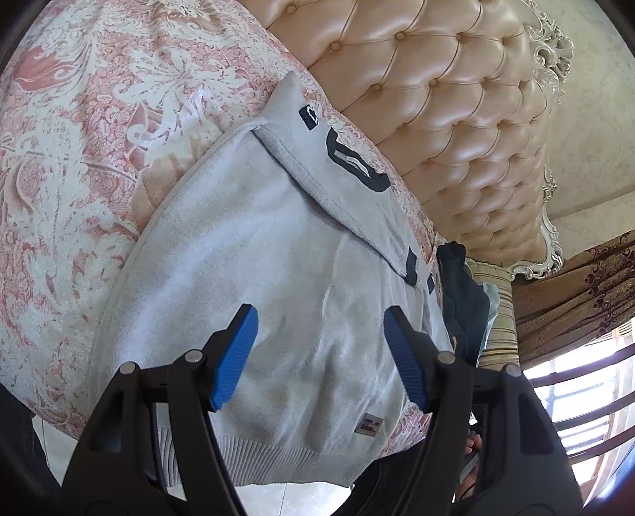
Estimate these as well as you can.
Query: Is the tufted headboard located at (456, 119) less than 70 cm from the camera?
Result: Yes
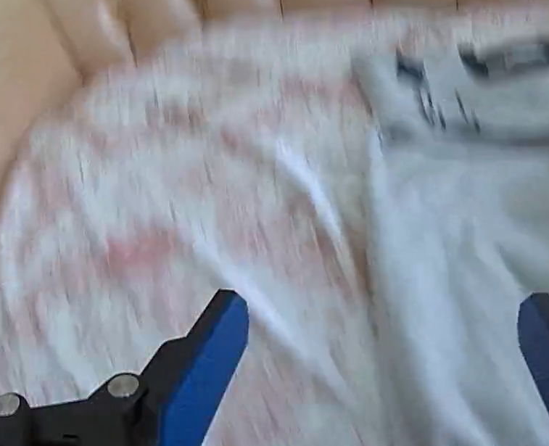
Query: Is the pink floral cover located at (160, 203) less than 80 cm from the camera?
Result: Yes
